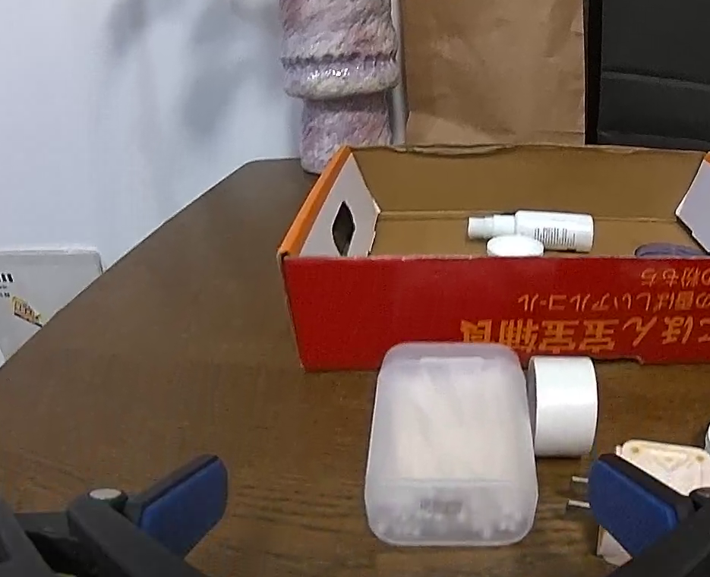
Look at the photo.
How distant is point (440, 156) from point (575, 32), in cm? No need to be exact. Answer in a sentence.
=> Between point (575, 32) and point (440, 156), the distance is 25 cm.
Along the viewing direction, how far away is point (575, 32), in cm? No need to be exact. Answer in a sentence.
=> The camera sees point (575, 32) at a depth of 54 cm.
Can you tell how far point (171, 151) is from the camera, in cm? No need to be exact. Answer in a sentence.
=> Point (171, 151) sits 82 cm from the camera.
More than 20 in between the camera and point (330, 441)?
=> no
